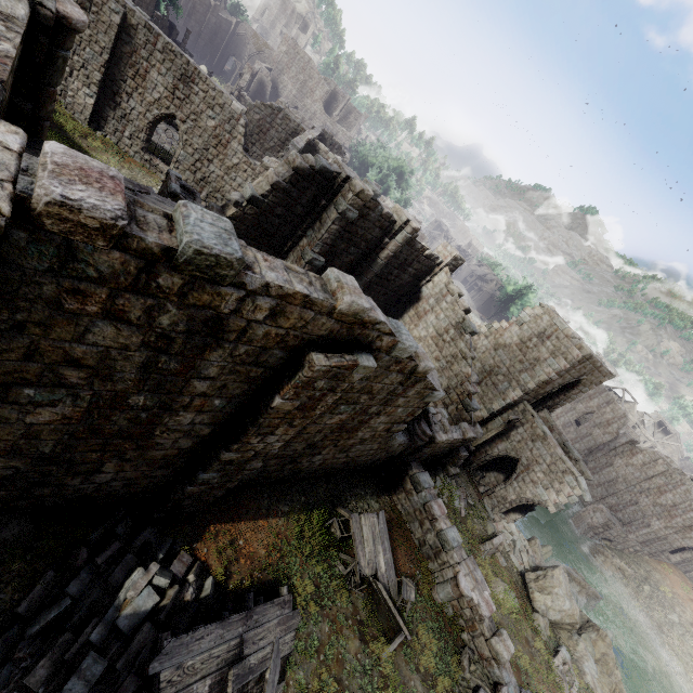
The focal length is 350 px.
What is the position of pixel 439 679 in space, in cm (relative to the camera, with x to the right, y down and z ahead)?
(277, 998, 1038)

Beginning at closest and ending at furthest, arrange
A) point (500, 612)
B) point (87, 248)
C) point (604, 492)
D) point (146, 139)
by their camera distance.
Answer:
point (87, 248)
point (500, 612)
point (146, 139)
point (604, 492)

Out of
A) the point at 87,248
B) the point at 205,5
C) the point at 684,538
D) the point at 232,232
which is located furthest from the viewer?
the point at 205,5

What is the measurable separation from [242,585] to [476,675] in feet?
28.4

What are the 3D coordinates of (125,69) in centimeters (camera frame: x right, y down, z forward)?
(-1188, -1485, 1859)

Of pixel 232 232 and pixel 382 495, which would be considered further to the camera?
pixel 382 495

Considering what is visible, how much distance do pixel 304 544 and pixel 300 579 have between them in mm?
1008

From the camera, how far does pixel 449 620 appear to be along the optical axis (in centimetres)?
1238

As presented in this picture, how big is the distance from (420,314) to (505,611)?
1485 centimetres

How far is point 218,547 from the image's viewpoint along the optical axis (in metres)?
9.01

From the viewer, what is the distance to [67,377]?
14.3 feet

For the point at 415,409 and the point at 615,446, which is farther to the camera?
the point at 615,446

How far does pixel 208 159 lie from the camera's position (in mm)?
20859

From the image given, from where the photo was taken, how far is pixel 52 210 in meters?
2.77

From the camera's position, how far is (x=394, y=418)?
10.7m

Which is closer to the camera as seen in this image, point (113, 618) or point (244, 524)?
point (113, 618)

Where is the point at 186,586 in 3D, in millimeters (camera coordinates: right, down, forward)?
(-3529, 5300, 7656)

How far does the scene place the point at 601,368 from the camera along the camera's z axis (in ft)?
69.5

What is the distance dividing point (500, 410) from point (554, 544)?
716 inches

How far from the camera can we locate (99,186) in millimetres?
3043

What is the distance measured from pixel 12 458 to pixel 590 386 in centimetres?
2759

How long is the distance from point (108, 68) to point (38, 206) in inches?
920

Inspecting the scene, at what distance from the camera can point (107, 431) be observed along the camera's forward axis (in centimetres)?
559
